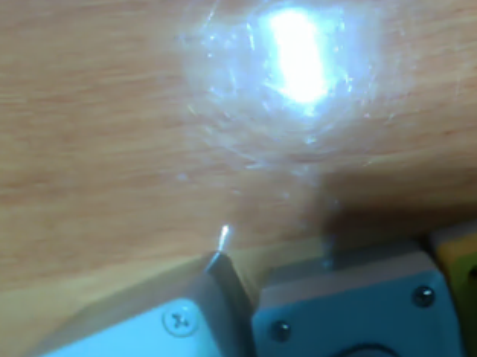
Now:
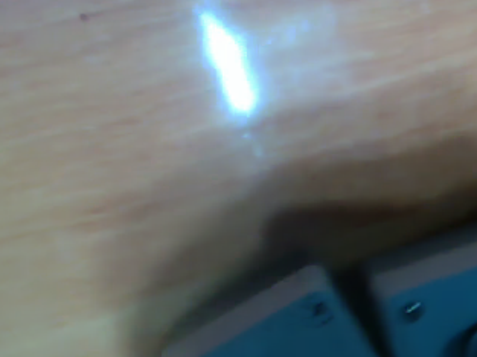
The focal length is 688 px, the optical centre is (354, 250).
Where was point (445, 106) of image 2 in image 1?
[384, 130]
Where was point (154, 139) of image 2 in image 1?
[81, 121]
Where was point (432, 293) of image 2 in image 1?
[310, 319]
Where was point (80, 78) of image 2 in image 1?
[15, 50]
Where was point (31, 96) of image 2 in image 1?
out of view
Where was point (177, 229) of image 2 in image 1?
[92, 215]
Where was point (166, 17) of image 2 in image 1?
[109, 1]
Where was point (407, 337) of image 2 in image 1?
out of view
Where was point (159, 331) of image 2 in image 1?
[60, 316]
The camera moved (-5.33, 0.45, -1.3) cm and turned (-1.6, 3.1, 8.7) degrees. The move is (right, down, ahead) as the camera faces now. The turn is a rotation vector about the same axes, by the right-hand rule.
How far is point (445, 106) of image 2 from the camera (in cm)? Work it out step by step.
Match in image 1: (384, 130)
Lens distortion: small
Corrected for the turn = (384, 130) rotated by (1.6, -3.1, -8.7) degrees = (327, 110)
Shift in x = 327 − 445 = -118 px
Pixels from centre = 327 − 354 = -27 px
Depth = (focal length × move right − pixels from centre × move ahead) ÷ shift = (688 × (-5.33) − (-27) × (-1.3)) ÷ (-118) = (-3667.04 − 35.1) ÷ (-118) = -3702.14 ÷ (-118) = 31.4 cm
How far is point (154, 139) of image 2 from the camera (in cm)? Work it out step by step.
Match in image 1: (81, 121)
Lens distortion: small
Corrected for the turn = (81, 121) rotated by (1.6, -3.1, -8.7) degrees = (17, 145)
Shift in x = 17 − 154 = -137 px
Pixels from centre = 17 − 354 = -337 px
Depth = (focal length × move right − pixels from centre × move ahead) ÷ shift = (688 × (-5.33) − (-337) × (-1.3)) ÷ (-137) = (-3667.04 − 438.1) ÷ (-137) = -4105.14 ÷ (-137) = 30.0 cm
